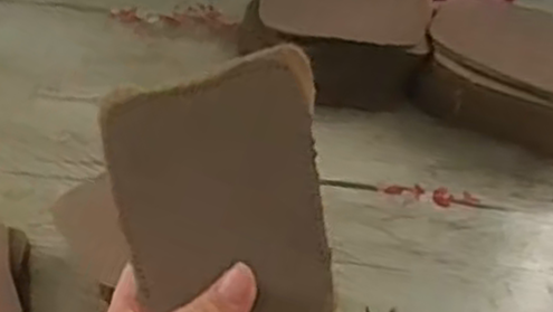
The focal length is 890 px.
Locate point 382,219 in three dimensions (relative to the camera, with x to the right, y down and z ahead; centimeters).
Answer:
(7.2, 4.3, 60.1)

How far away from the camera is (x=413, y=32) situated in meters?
0.65

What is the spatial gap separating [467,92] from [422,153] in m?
0.05

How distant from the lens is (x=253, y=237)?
35.4cm

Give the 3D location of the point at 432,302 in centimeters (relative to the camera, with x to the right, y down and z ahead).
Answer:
(9.9, 9.3, 55.9)

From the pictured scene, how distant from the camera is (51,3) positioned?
73.1cm

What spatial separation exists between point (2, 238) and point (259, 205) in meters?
0.25

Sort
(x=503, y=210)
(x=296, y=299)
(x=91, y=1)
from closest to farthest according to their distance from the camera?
(x=296, y=299) < (x=503, y=210) < (x=91, y=1)

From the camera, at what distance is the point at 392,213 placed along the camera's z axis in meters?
0.61

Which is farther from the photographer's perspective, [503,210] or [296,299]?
[503,210]

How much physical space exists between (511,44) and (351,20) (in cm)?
11.7

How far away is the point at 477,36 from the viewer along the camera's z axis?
662 millimetres

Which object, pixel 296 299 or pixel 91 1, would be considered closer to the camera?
pixel 296 299

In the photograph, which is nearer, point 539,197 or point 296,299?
point 296,299

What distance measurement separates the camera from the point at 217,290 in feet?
1.15

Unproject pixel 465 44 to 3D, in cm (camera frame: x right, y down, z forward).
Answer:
(13.7, -8.0, 65.9)

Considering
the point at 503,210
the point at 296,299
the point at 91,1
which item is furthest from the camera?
the point at 91,1

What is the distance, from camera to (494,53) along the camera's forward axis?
0.66 m

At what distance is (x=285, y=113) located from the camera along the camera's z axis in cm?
36.3

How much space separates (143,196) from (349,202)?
10.31 inches

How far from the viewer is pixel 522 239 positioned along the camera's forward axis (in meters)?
0.60

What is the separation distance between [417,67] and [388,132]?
0.170 ft

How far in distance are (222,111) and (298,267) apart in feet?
0.23
